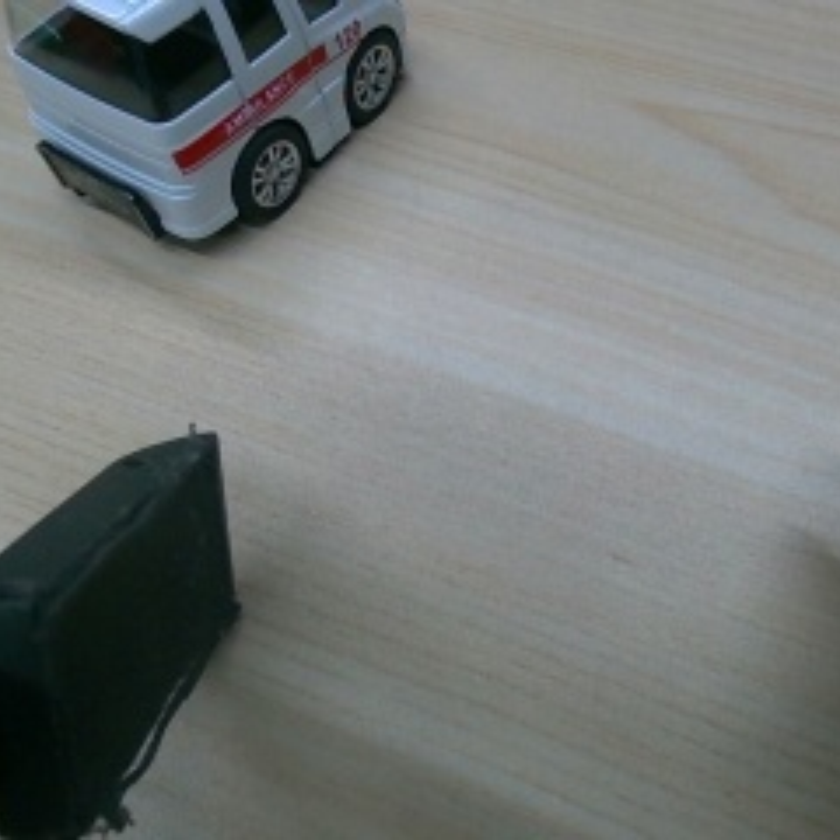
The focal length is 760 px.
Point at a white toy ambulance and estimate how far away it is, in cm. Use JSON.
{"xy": [197, 96], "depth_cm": 10.9}
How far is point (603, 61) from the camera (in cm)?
15.2
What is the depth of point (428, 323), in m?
0.121
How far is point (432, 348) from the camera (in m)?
0.119
